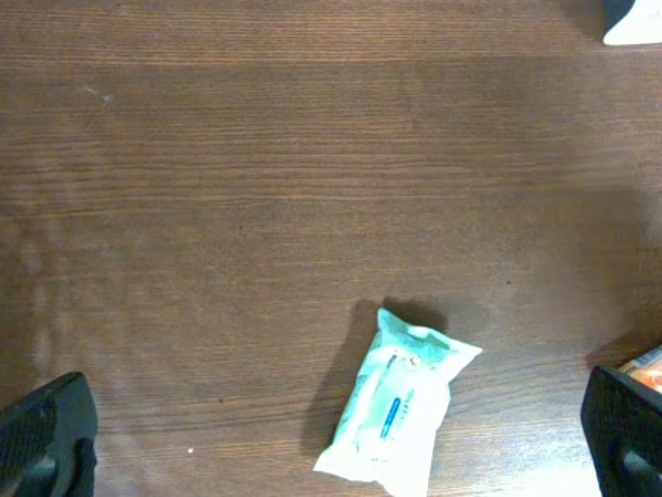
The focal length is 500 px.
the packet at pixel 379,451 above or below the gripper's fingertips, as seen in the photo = below
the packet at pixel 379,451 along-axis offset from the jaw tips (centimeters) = 17.0
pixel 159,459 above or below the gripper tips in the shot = below
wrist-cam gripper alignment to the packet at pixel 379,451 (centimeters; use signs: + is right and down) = [2.7, 22.5]
